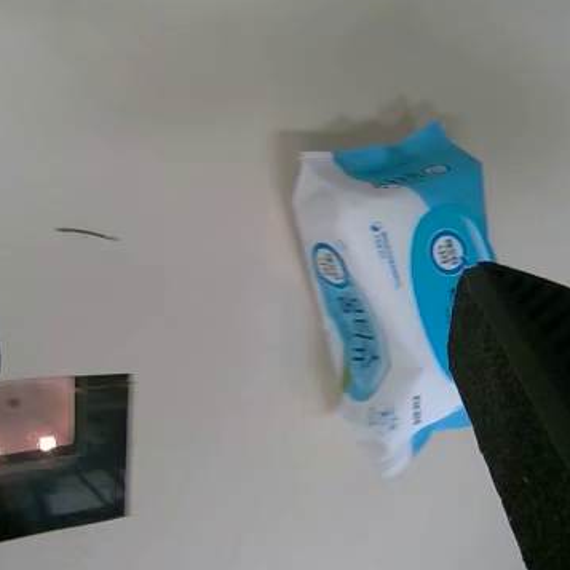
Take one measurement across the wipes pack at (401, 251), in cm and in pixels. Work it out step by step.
Actual span ≈ 13.0 cm
Edges: (376, 146), (444, 430)
Apparent span = sqrt((444 - 376)^2 + (430 - 146)^2) = 292 px
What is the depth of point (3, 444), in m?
0.22
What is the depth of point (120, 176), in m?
0.24
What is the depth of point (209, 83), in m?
0.26
